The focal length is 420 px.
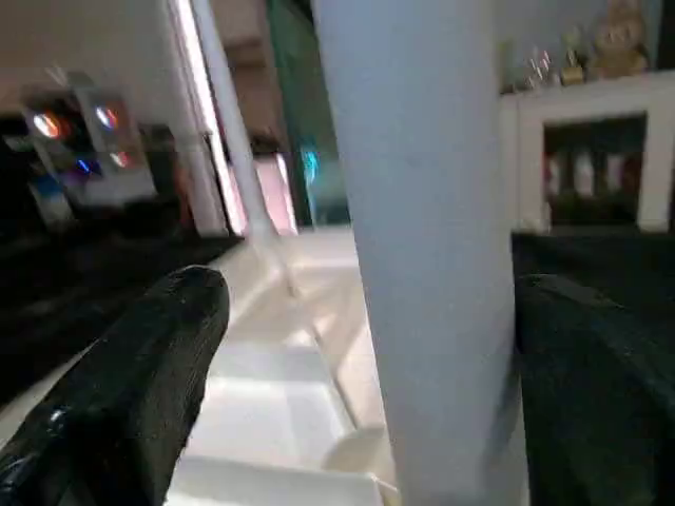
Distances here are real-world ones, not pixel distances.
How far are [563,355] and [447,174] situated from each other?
0.142 ft

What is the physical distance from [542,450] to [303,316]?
298mm

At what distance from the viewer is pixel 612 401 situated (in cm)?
7.2

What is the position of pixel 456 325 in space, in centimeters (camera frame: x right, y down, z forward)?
(2.7, 1.5, 9.1)

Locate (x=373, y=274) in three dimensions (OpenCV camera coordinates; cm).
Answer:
(0.9, 0.4, 9.5)

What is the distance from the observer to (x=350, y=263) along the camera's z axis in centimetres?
48.3

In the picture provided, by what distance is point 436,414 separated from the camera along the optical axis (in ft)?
0.319

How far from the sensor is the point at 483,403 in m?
0.096

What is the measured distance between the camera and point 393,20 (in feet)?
0.244

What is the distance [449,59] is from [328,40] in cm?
2.4

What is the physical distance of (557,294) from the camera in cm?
9.1

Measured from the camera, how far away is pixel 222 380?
322 mm

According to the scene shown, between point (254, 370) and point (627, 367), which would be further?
point (254, 370)

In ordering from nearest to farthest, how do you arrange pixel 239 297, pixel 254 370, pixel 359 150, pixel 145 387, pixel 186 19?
1. pixel 145 387
2. pixel 359 150
3. pixel 254 370
4. pixel 239 297
5. pixel 186 19

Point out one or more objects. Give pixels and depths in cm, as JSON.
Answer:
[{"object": "leg", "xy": [422, 233], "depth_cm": 8.6}]

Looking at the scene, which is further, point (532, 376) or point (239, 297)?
point (239, 297)

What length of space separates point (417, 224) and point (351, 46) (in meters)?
0.037

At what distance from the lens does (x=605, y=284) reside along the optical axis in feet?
1.147
